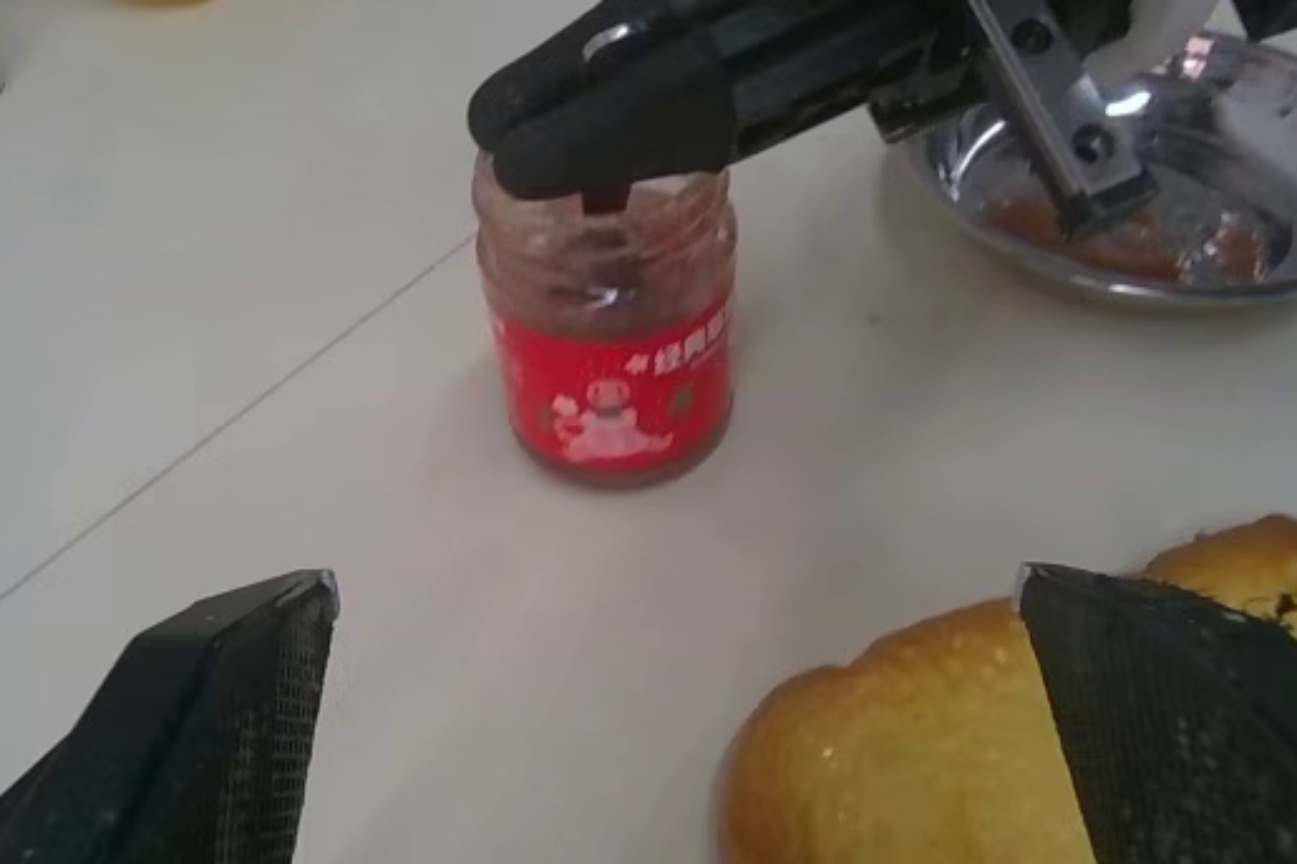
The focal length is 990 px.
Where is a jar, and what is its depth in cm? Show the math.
Position in the image: (610, 303)
Endpoints: (491, 320), (728, 324)
Size in the image = √((728 − 491)² + (324 − 320)²) = 237 px
Actual size ≈ 5.2 cm
Depth = focal length × actual size ÷ size in the image = 990 × 5.2 ÷ 237 = 21.7 cm
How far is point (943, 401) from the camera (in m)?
0.26
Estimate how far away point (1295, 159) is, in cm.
29.4
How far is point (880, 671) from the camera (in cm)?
18.9
